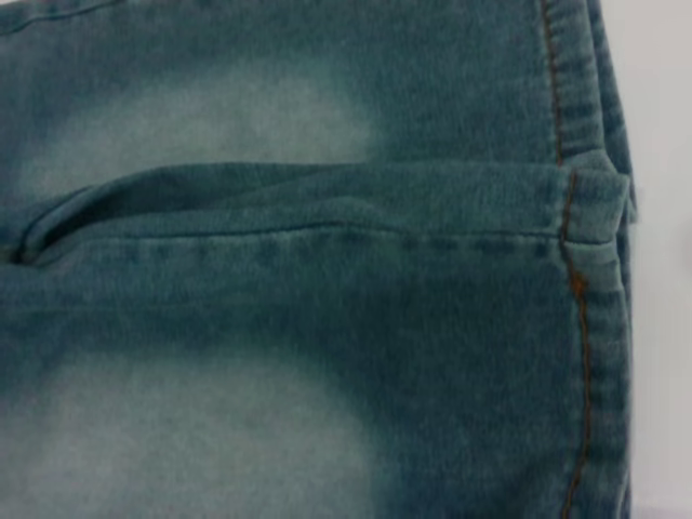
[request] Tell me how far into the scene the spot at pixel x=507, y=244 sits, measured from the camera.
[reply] About 21.3 centimeters.
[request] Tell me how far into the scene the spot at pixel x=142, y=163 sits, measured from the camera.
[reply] About 30.3 centimeters.
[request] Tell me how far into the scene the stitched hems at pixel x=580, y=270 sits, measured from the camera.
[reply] About 21.1 centimeters.
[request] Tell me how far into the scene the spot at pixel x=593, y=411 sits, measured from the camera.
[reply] About 20.6 centimeters.
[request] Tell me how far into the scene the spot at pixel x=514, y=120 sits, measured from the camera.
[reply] About 25.1 centimeters.
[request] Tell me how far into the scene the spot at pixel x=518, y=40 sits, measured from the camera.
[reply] About 26.3 centimeters.
